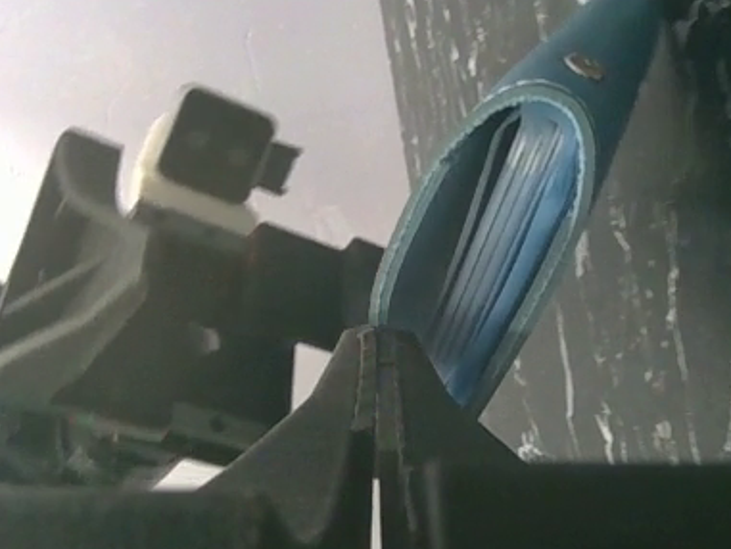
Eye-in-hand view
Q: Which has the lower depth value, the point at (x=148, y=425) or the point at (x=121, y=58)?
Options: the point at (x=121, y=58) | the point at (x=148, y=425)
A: the point at (x=148, y=425)
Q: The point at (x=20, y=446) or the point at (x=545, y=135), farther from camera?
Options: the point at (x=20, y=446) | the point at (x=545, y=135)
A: the point at (x=20, y=446)
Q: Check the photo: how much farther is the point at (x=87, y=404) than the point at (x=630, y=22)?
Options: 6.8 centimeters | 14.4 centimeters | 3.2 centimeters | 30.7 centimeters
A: 6.8 centimeters
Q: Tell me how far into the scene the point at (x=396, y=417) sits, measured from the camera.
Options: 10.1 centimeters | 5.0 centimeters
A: 10.1 centimeters
